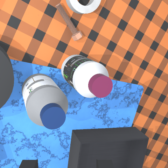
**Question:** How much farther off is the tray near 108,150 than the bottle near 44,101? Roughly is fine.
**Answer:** Close to 183 mm.

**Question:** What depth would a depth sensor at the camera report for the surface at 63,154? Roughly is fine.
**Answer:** Approximately 410 mm.

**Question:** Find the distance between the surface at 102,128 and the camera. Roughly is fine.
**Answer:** Roughly 427 mm from the viewpoint.

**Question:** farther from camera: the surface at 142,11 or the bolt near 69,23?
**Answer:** the surface at 142,11

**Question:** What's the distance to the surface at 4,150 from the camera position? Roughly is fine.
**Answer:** About 364 mm.

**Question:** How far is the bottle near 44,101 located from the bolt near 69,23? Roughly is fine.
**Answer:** approx 144 mm

